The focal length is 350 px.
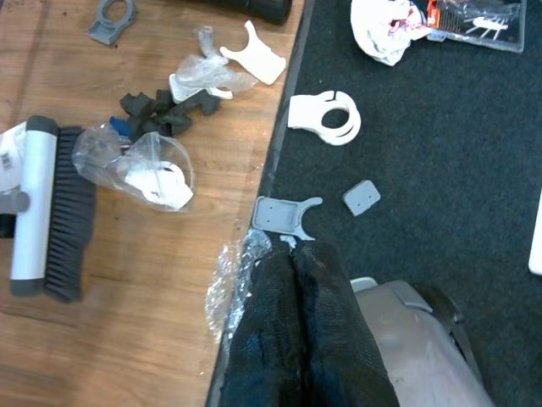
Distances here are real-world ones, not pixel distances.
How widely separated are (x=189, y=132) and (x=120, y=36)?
19.4 centimetres

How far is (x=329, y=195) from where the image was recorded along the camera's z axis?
0.39m

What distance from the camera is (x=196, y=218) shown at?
43.6 centimetres

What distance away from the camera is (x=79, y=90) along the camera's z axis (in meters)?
0.49

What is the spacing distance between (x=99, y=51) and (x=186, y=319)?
398 mm

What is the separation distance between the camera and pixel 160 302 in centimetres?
43.6

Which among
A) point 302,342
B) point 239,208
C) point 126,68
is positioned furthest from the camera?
point 126,68

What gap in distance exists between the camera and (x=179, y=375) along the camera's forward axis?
0.42m

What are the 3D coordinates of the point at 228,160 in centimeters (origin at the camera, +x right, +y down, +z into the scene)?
(-5.8, -5.3, 42.8)

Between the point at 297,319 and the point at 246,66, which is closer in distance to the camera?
the point at 297,319

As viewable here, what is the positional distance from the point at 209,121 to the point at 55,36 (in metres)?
0.30

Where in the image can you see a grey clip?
(284, 215)

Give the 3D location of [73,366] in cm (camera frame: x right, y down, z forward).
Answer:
(-26.1, 21.1, 44.3)

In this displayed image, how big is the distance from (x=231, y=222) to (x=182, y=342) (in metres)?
0.16

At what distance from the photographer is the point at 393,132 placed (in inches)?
14.78

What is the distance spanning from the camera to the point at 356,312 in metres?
0.07

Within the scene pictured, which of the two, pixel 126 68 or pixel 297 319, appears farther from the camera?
pixel 126 68

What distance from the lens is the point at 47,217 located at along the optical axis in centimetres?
34.1
